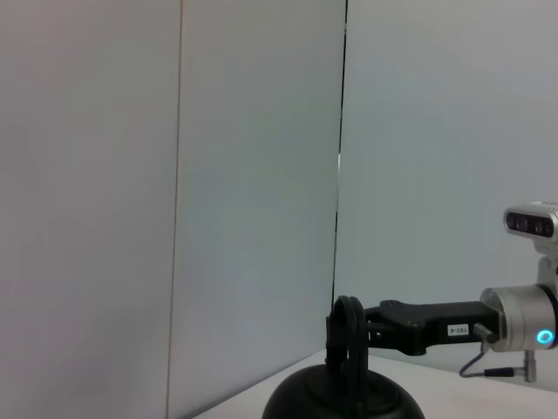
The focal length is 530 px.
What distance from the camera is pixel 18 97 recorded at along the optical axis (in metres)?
0.436

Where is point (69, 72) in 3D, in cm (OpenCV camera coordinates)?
(-18.0, -12.3, 47.5)

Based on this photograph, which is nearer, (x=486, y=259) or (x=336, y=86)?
(x=486, y=259)

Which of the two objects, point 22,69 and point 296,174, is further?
point 296,174

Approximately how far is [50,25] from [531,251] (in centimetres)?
69.4

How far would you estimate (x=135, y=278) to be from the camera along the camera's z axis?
554mm

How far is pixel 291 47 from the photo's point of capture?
794 millimetres

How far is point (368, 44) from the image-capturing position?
922 mm

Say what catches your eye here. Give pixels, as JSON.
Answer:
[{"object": "handle", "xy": [347, 349]}]

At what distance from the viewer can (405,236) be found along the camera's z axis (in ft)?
2.915

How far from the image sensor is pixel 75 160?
484 mm

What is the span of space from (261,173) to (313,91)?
0.651 feet

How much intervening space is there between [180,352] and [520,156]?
56.1 centimetres

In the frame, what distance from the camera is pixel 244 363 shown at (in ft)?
2.401

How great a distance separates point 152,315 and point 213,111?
0.252 meters

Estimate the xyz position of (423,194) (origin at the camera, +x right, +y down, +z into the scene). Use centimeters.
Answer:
(24.6, -2.9, 87.2)

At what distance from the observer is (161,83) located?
1.873 ft
